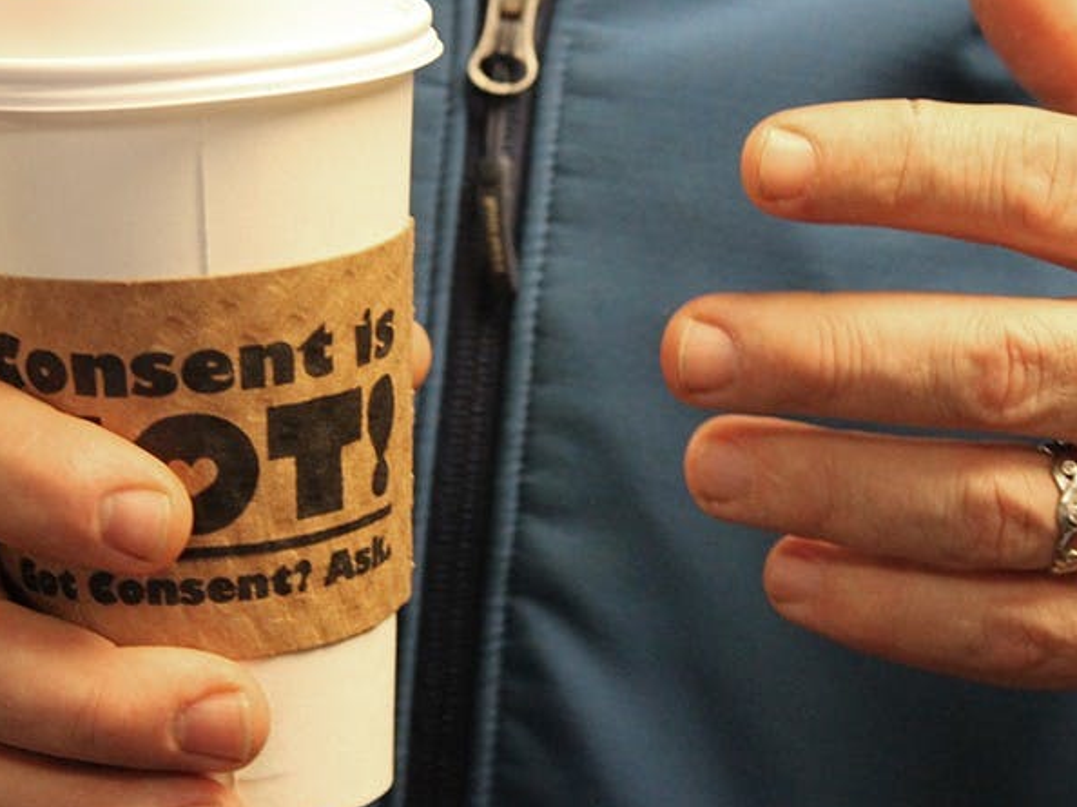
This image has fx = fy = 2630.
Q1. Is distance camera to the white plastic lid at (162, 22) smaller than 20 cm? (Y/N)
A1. N

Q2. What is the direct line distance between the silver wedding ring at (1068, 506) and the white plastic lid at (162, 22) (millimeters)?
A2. ~190 mm

